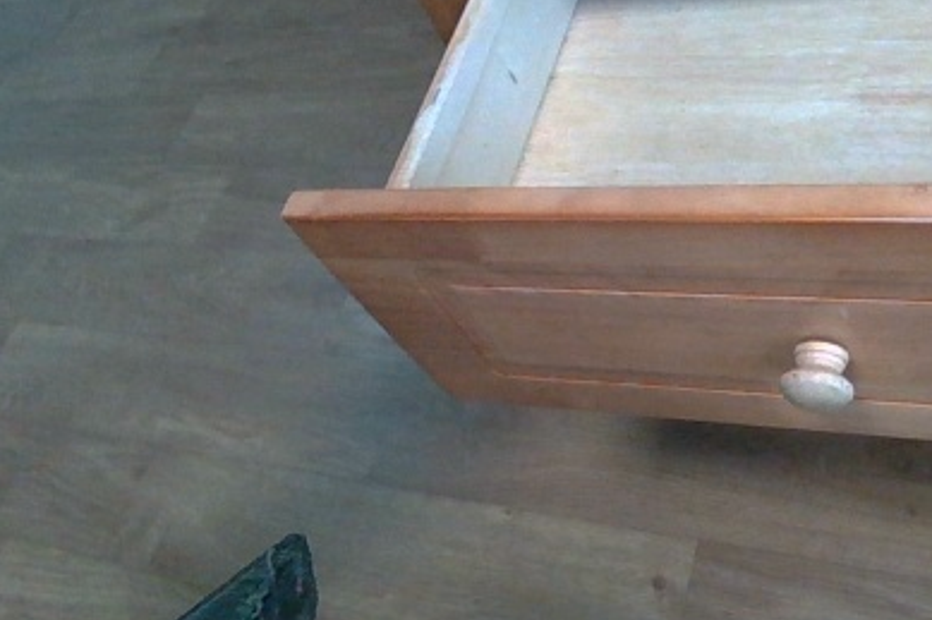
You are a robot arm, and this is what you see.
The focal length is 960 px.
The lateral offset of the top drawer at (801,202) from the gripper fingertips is 0.045 m right.
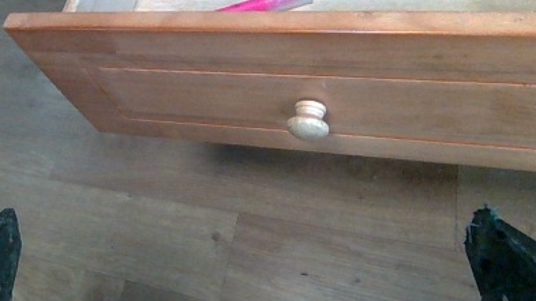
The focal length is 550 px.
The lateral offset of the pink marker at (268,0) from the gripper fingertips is 0.052 m right.
